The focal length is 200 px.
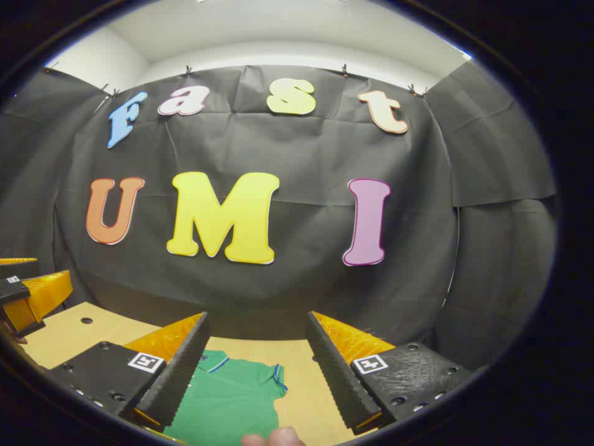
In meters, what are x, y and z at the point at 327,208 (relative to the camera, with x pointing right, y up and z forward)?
(0.093, 0.050, 0.606)

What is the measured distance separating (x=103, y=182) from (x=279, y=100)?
820 mm

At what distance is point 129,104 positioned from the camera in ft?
1.77

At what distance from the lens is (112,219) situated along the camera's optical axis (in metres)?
0.48

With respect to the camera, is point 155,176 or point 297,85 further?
point 297,85

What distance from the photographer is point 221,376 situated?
0.34 m

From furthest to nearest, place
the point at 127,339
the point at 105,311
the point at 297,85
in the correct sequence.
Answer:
the point at 297,85, the point at 105,311, the point at 127,339

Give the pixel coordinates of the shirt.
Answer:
(228,399)

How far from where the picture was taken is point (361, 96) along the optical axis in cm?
73.3

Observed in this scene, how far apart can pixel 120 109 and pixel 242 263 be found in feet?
3.51

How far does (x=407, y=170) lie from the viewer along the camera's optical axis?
0.67m

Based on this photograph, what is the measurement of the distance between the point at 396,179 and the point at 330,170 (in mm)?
262

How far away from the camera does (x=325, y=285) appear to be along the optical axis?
593 mm

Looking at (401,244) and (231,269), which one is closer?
(231,269)

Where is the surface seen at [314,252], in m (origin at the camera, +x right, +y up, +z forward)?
(0.054, -0.098, 0.582)

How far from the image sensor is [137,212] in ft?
1.67

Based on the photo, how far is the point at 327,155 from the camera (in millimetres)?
653

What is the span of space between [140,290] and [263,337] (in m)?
0.47
